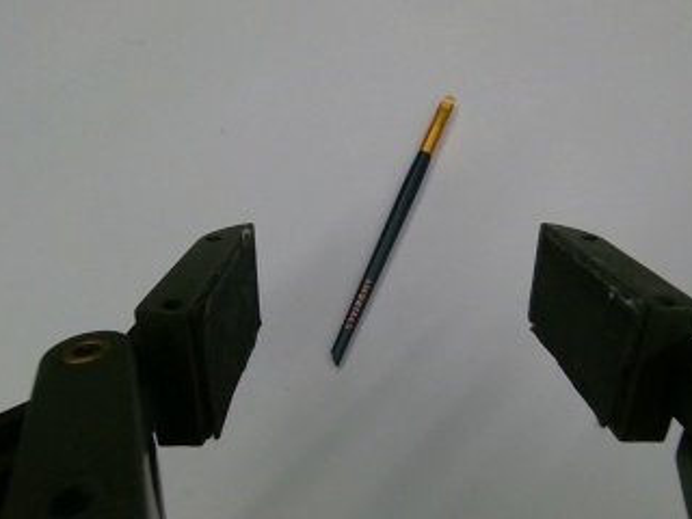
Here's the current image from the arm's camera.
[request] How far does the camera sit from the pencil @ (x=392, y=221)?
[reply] 0.217 m.
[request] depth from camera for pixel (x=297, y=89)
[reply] 0.262 m.
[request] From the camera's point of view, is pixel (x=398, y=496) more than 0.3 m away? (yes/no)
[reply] No.
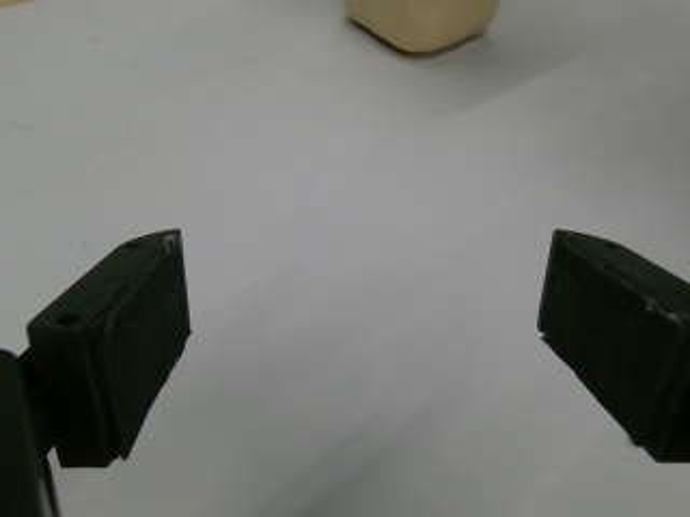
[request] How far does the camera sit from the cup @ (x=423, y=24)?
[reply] 0.274 m.
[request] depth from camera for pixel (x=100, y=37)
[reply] 0.289 m.
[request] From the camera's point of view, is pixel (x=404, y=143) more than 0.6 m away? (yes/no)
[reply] No.
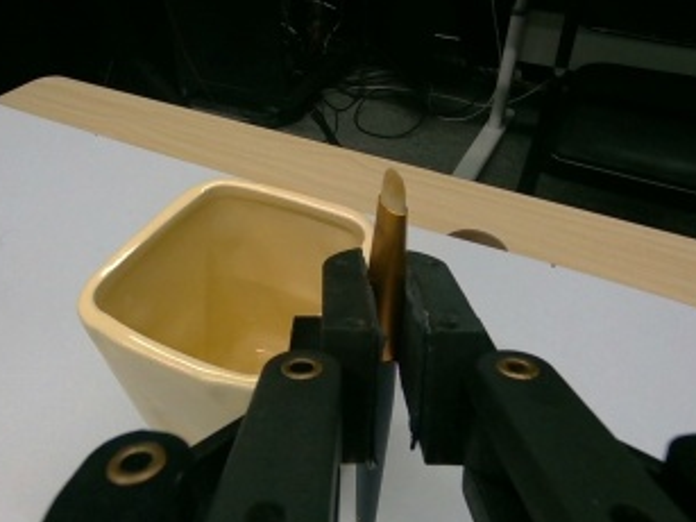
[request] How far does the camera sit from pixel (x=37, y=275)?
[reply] 0.315 m.
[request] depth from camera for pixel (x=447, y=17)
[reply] 1.830 m.
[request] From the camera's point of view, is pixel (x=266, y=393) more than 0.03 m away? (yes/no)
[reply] Yes.
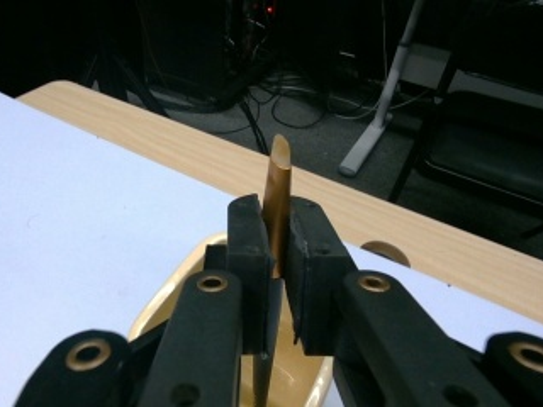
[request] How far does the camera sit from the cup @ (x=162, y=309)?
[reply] 0.160 m.
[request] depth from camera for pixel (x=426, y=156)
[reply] 0.880 m.
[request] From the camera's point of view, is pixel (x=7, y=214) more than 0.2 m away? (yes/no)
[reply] Yes.
